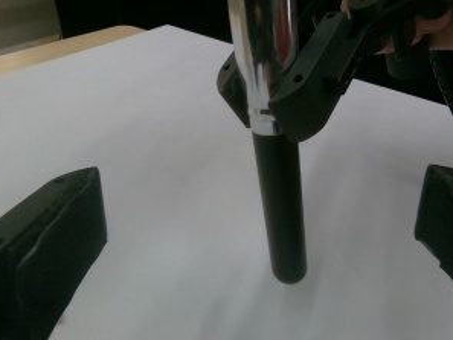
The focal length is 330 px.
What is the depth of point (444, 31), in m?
0.173
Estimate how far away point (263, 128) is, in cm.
11.5
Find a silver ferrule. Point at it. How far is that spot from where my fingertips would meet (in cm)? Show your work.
Where the fingertips would meet: pixel (256, 178), depth ~ 11.4 cm
Silver ferrule: pixel (261, 8), depth ~ 9.6 cm
Ahead = object depth - fingertip depth = 9.6 - 11.4 = -1.8 cm
Right of the fingertips ~ 0.0 cm
Down from the fingertips ~ -5.1 cm
Total distance = sqrt(ahead**2 + right**2 + down**2) = sqrt((-1.8)**2 + 0.0**2 + (-5.1)**2) = 5.4 cm
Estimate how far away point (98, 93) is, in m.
0.363
